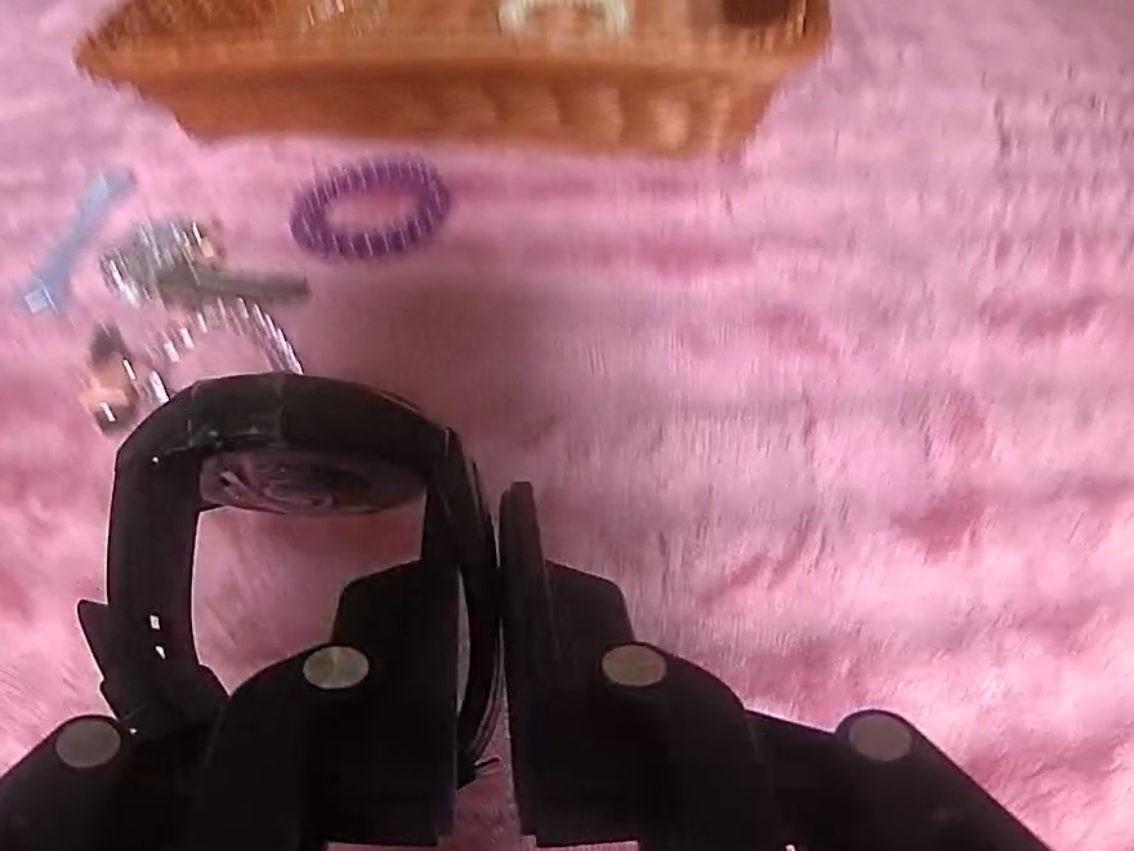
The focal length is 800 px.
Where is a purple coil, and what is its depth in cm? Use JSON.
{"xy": [415, 178], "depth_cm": 28.4}
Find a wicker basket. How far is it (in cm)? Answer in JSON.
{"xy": [351, 9], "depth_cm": 38.4}
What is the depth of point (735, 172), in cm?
26.3
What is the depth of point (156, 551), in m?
0.111
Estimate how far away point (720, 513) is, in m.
0.179
